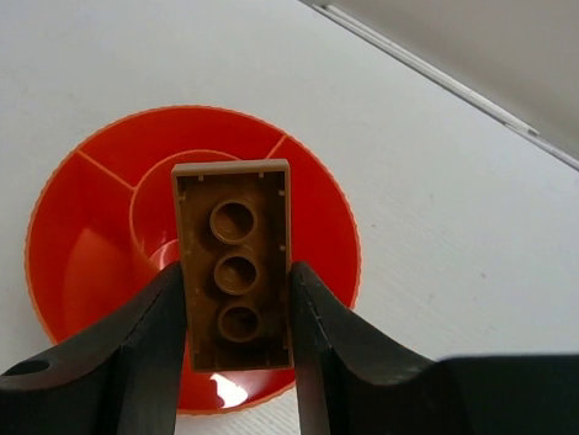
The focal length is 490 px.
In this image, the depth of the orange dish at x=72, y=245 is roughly 10 inches.
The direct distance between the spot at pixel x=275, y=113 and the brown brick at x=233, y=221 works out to 10 inches.
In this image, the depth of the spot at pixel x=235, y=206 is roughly 5 inches.
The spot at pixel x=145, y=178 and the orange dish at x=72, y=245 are 4 inches apart.
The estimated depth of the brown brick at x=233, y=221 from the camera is 5 inches.
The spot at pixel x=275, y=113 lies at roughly 15 inches from the camera.
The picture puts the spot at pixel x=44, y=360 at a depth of 3 inches.
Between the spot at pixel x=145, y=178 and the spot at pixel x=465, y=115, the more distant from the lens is the spot at pixel x=465, y=115.
